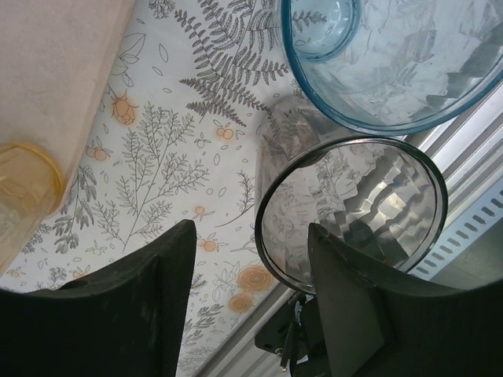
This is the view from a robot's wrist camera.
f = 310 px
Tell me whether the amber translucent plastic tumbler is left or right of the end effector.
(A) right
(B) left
(B) left

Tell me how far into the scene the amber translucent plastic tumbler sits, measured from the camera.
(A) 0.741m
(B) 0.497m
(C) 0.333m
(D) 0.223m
(D) 0.223m

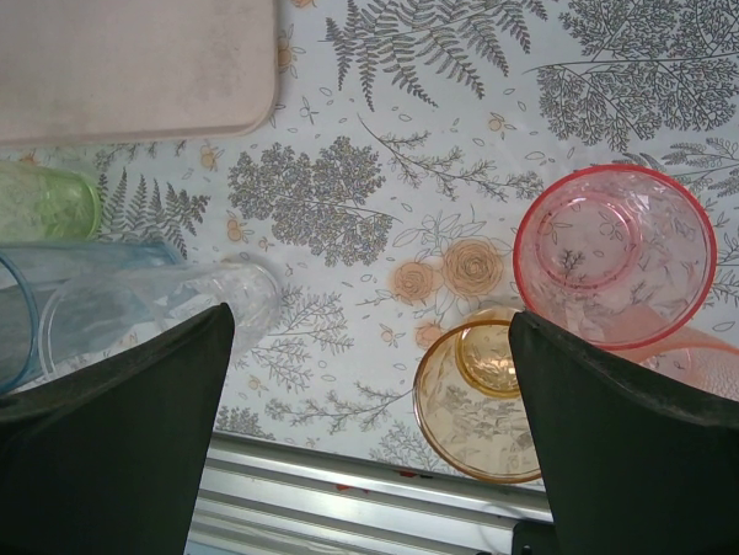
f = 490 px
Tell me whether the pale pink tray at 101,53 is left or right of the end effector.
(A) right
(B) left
(B) left

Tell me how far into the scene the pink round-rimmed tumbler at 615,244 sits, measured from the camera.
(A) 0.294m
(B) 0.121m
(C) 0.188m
(A) 0.294m

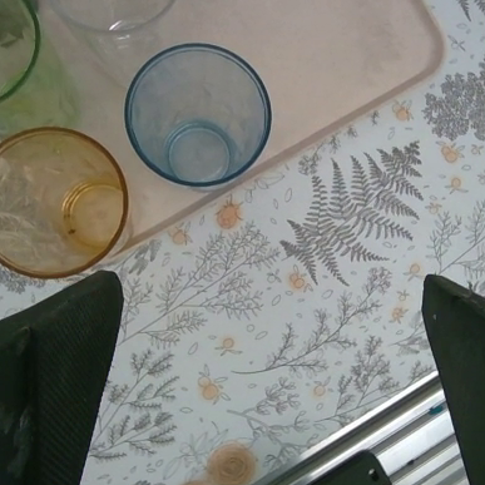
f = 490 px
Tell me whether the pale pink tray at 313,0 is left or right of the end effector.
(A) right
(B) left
(A) right

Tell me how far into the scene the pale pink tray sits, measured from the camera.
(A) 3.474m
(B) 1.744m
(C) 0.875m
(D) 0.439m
(D) 0.439m

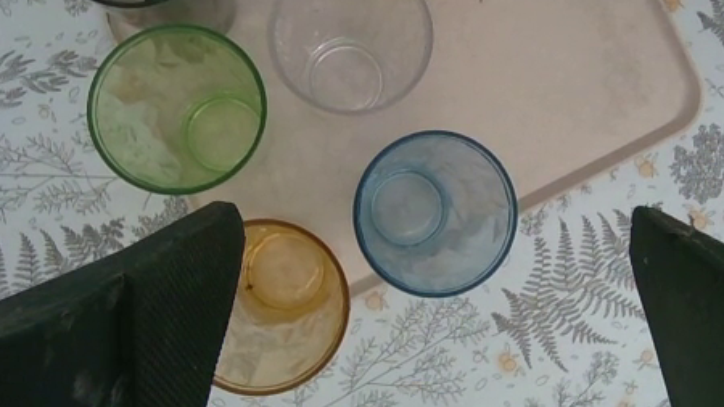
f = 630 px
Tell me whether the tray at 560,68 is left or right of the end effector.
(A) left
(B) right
(B) right

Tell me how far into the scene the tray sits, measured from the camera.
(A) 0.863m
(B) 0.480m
(B) 0.480m

